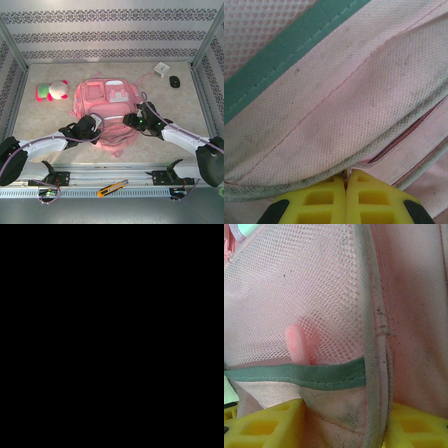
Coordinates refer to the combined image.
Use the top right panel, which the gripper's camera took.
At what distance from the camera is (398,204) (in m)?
0.060

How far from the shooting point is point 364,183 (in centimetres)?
7.6

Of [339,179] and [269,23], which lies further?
[339,179]

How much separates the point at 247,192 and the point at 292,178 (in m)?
0.017

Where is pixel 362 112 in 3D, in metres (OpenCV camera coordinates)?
(0.011, 0.000, 0.074)

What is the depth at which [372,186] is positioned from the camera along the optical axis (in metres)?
0.073

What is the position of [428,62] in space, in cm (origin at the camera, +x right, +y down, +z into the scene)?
(3.7, -2.0, 7.1)

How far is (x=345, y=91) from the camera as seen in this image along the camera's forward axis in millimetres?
78

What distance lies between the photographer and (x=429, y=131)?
10.3 cm

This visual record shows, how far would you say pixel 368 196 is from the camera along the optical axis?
7.1 centimetres

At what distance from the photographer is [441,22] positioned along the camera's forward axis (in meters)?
0.075

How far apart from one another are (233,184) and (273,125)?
1.03 inches

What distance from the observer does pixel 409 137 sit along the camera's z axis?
0.103 metres

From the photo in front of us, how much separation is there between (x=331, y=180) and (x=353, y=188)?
12mm

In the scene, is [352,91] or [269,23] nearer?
[269,23]

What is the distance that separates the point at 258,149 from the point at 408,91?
0.064 m
